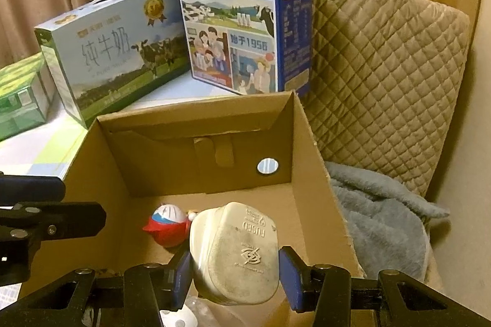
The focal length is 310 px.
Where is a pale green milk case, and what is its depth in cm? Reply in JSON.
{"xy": [113, 49], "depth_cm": 48.2}
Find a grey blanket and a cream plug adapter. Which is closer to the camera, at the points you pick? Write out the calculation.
Grey blanket: at (382, 223), depth ≈ 58.9 cm
Cream plug adapter: at (237, 256), depth ≈ 12.7 cm
Depths: 12.7 < 58.9
Closer to the camera: cream plug adapter
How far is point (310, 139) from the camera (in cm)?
24.7
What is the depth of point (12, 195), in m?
0.148
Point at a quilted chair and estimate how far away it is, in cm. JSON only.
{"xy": [386, 74], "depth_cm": 53.9}
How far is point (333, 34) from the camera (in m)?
0.506
